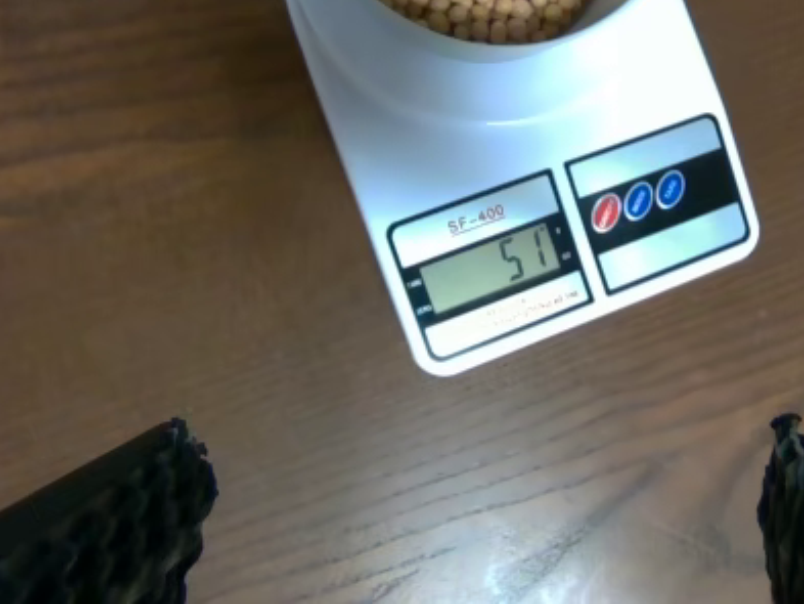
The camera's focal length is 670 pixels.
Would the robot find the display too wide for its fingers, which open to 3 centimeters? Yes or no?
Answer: no
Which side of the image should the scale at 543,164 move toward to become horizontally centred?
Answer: left
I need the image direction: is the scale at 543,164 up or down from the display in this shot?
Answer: up
